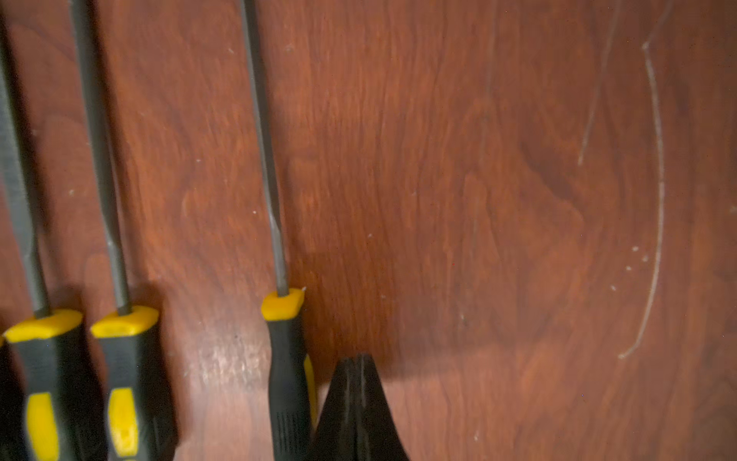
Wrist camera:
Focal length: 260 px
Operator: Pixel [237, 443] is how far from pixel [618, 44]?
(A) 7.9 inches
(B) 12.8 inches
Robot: (A)
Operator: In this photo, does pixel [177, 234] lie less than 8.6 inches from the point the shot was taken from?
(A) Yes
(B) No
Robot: (A)
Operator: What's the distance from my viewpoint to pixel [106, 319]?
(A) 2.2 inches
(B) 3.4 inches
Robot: (B)
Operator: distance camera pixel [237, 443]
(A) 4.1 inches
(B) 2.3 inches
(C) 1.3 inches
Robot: (A)
